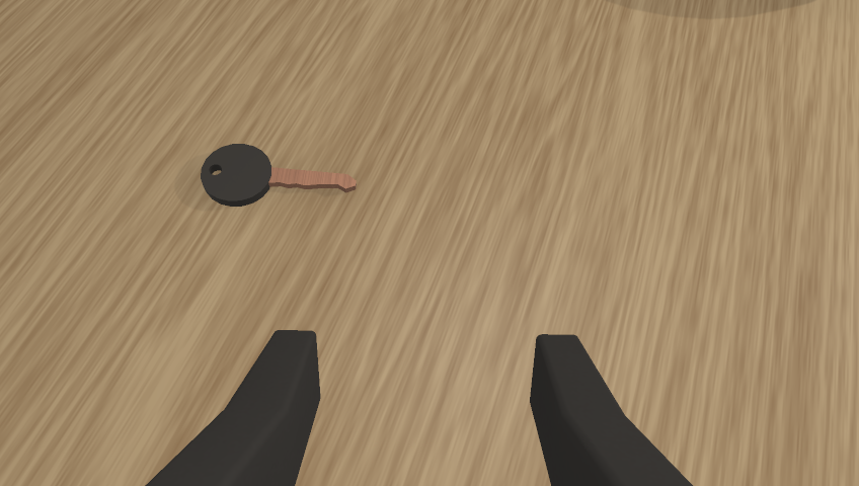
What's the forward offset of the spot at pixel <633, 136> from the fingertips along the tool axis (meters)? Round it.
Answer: About 0.11 m.
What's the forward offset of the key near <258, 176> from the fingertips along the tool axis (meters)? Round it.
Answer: About 0.08 m.
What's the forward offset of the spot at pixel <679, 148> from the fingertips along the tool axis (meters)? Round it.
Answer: About 0.11 m.
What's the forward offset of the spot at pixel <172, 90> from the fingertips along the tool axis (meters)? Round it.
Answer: About 0.11 m.
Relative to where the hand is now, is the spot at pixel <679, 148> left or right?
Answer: Right, judging by the image.
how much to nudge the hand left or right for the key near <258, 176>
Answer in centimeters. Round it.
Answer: Approximately 5 cm to the left.
